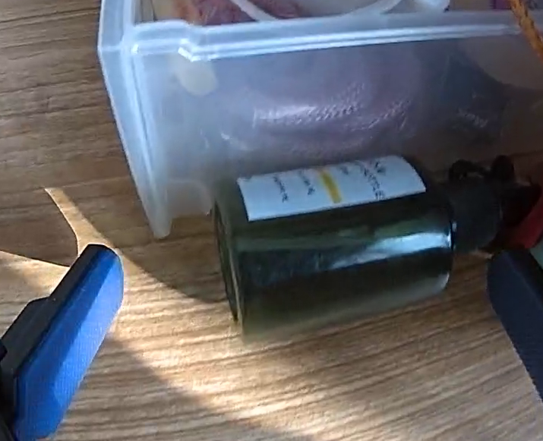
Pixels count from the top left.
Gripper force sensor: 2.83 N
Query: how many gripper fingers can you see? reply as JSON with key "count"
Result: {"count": 2}
Query: Quick check: how far is the dark green bottle at 337,236 from point 430,231 in mm?
Result: It's about 23mm.
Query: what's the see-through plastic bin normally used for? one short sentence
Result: It's used for storing and organizing loose items.
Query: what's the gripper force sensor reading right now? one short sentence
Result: The gripper force sensor reads 2.83 N.
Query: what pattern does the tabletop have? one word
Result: Woodgrain
Query: Check: the dark green bottle at 337,236 nearer than 200mm to camera? (Y/N)
Result: Y
Query: Between point 284,236 and point 317,84, what's the distance in mm?
Result: That's roughly 32mm.
Query: What is the distance between point 149,163 and point 65,17, measured point to point in mm?
Result: Approximately 120mm.
